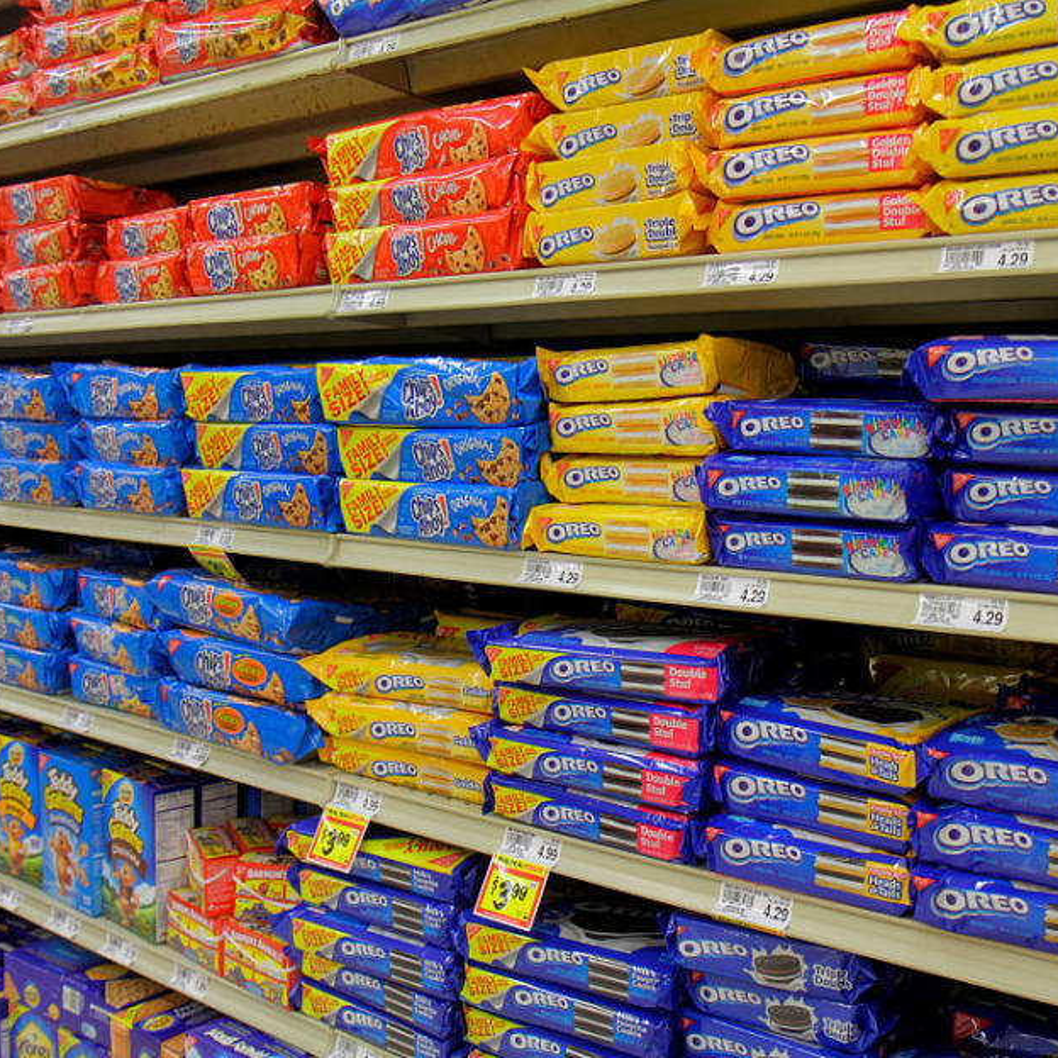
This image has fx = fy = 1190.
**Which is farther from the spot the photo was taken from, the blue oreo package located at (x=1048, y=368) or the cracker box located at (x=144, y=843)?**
cracker box

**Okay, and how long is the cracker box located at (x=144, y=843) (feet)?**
0.7

